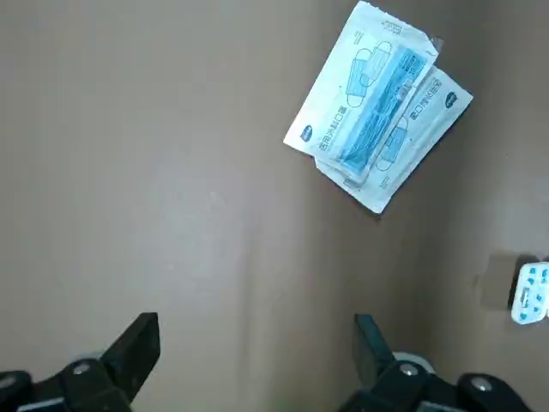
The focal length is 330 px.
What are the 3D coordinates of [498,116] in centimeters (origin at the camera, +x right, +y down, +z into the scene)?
(37.2, -15.8, 55.0)

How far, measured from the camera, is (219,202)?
57.0 cm

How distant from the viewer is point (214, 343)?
62.0 cm

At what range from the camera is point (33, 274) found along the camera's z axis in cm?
58.8

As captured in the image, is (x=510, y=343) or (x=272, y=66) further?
(x=510, y=343)

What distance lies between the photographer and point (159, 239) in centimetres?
58.0

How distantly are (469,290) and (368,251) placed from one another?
20.9 cm

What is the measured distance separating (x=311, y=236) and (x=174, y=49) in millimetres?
379

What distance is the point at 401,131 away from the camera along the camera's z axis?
0.536 m

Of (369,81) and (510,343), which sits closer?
(369,81)

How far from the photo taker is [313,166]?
1.841ft

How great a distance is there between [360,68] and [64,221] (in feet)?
1.821

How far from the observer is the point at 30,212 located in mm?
567

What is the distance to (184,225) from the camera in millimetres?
576

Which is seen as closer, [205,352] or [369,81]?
[369,81]

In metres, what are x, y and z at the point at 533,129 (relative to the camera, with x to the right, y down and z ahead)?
(0.433, -0.137, 0.556)

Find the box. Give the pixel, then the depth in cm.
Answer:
(530, 292), 59.3 cm

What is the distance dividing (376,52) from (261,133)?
21.8 cm
